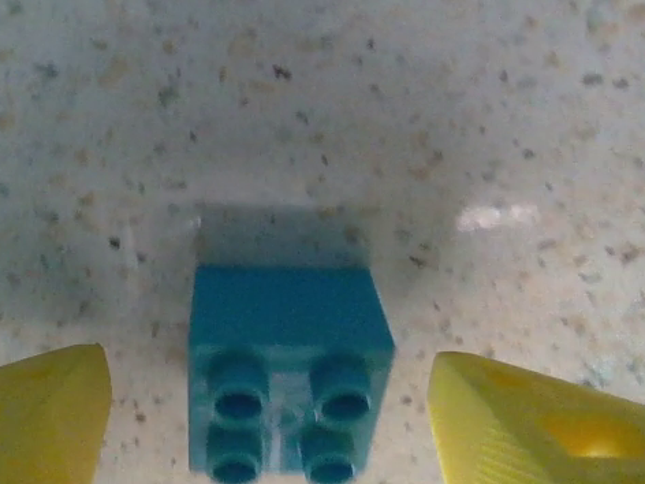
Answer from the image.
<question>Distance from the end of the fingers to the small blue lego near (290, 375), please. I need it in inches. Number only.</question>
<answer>0.5</answer>
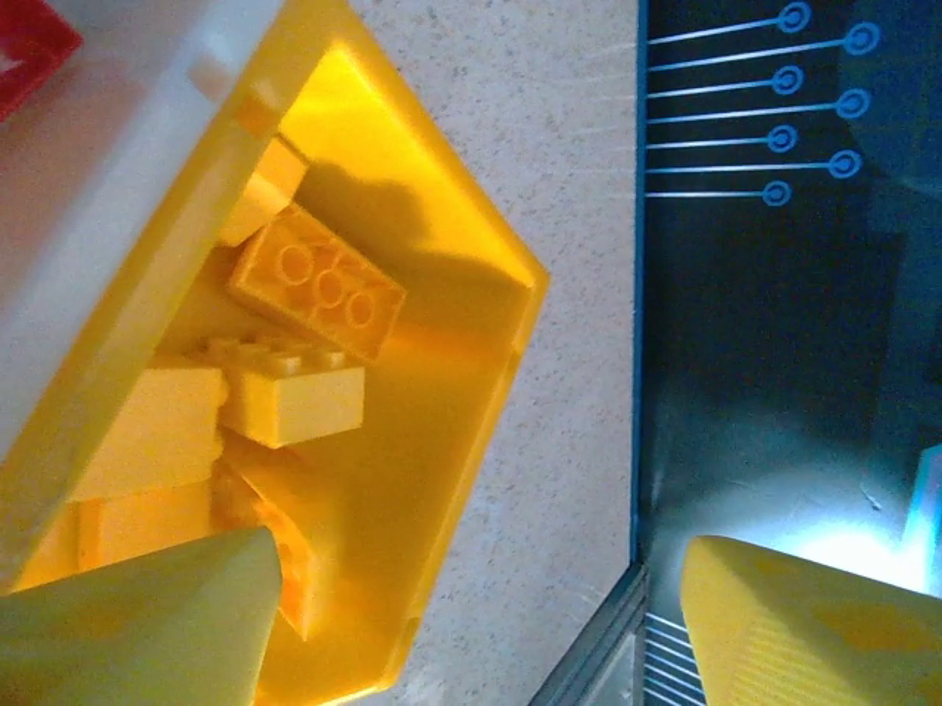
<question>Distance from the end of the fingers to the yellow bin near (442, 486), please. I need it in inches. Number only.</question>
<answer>3.4</answer>
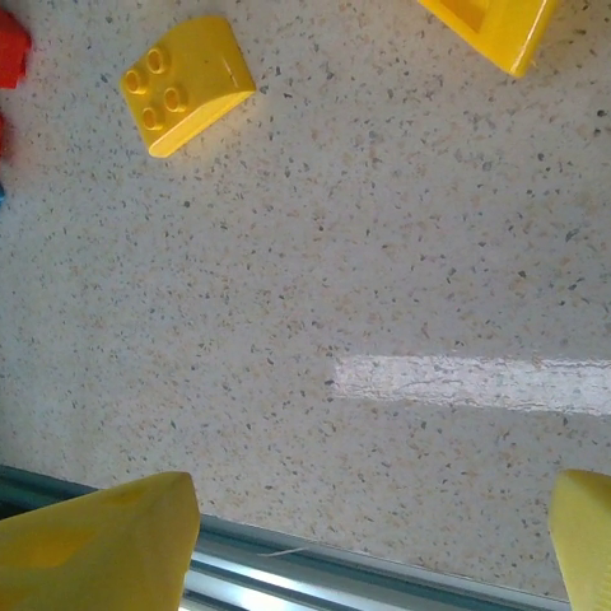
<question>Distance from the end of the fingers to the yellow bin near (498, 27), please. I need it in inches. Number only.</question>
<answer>4.5</answer>
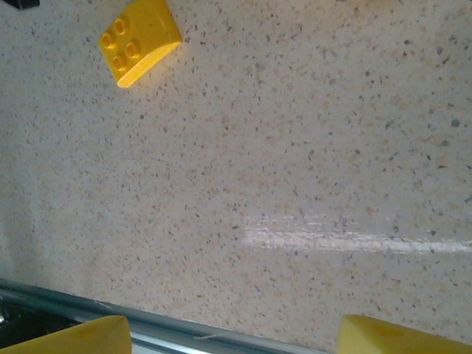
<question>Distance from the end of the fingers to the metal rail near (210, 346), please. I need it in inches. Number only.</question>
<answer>10.0</answer>
